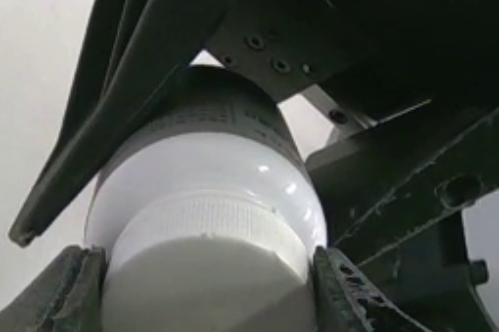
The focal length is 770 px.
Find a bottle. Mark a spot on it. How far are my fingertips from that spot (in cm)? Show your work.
Where the fingertips would meet: at (212, 262), depth: about 14.9 cm
Bottle: at (204, 219), depth: about 13.0 cm
Forward = object depth - fingertip depth = 13.0 - 14.9 = -1.9 cm
Right of the fingertips: about -0.1 cm
Down from the fingertips: about -1.0 cm
Straight-line distance = sqrt(forward^2 + right^2 + down^2) = sqrt((-1.9)^2 + (-0.1)^2 + (-1.0)^2) = 2.1 cm
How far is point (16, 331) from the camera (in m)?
0.100
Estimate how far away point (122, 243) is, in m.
0.135
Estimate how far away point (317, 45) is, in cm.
19.7
